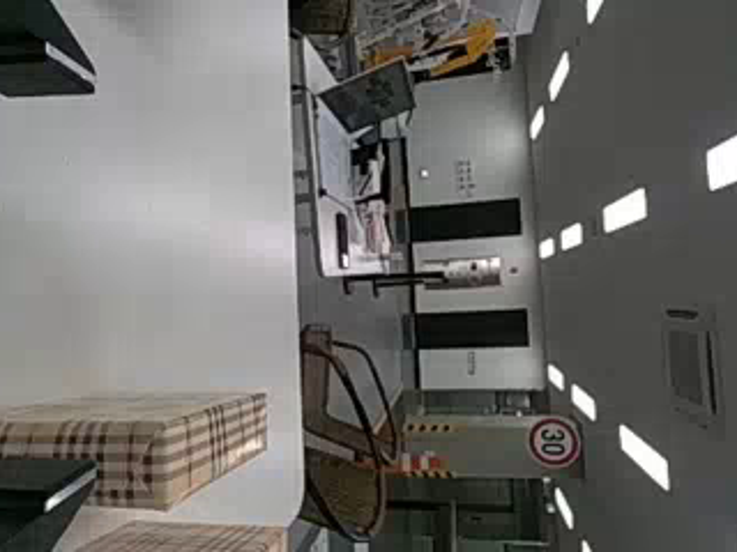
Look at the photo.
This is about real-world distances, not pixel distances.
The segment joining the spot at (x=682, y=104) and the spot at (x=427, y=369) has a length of 8.0m.
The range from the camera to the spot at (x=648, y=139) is 4.5m.
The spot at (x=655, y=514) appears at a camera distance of 4.8m.
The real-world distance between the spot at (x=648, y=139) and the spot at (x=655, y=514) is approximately 3.5m.
